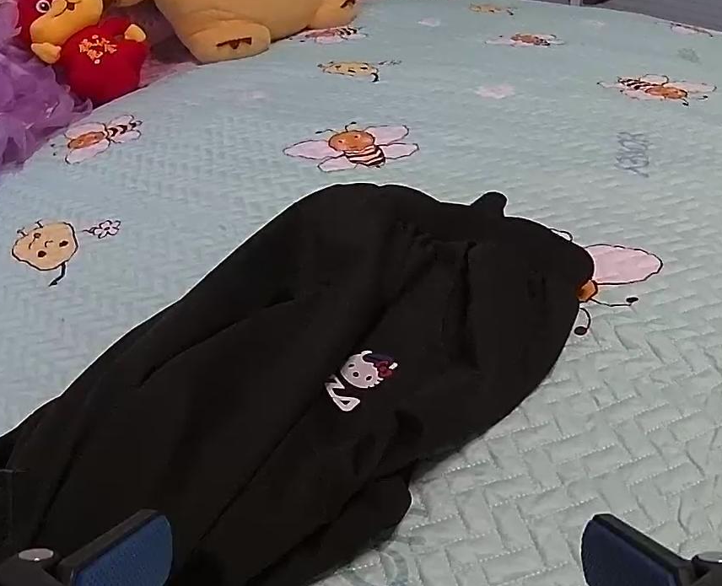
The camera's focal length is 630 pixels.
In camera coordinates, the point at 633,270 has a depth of 47cm.
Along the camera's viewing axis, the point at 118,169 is 74cm out.
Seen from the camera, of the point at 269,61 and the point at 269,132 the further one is the point at 269,61.
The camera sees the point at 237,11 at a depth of 114cm.
